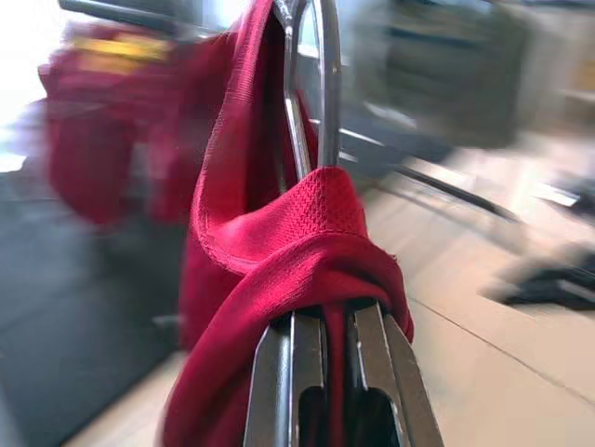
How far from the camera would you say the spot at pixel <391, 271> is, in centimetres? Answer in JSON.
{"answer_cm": 8.2}

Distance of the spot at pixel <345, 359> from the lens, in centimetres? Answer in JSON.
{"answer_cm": 7.2}

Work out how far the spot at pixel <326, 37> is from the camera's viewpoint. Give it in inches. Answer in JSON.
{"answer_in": 4.2}

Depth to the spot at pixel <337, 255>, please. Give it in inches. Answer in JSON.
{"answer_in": 3.0}

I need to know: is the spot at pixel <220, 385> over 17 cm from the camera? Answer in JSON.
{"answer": false}

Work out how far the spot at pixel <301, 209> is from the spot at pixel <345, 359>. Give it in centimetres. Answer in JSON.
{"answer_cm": 3.4}

